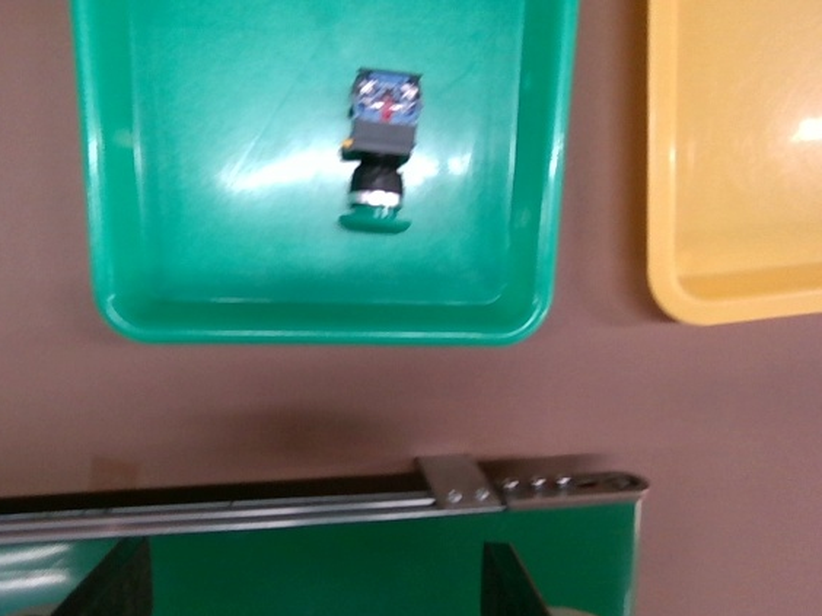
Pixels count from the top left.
[request] lateral/vertical alignment correction for the green tray at (214, 101)
Answer in centimeters.
[reply] left 6.7 / up 17.9
[request] what's the side-to-side gap from the fingers to the yellow tray at (736, 64)
Answer in centimeters.
[reply] right 22.5
[request] Does the TCP fall short of the green tray at (214, 101) after 10 centimeters along its heading? (Y/N)
[reply] Y
